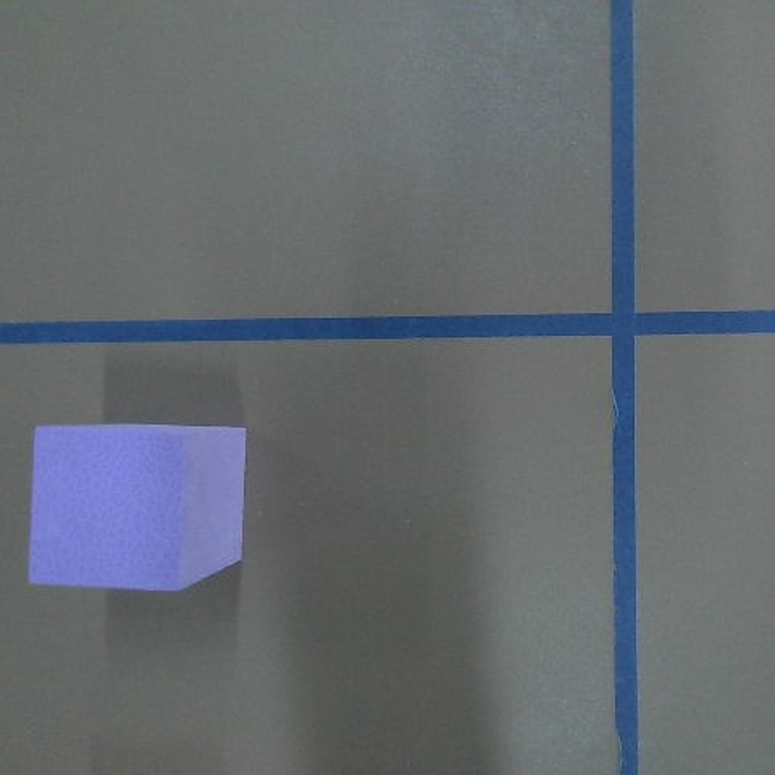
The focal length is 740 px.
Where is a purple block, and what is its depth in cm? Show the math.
Location: (134, 504)
Opposite edges: (134, 589), (139, 424)
Span in pixels = √((139 - 134)² + (589 - 424)²) = 165 px
True span ≈ 6.3 cm
Distance = focal length × true span / span in pixels = 740 × 6.3 / 165 = 28.3 cm
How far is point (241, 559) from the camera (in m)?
0.342
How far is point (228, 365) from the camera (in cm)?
34.4
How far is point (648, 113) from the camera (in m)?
0.335
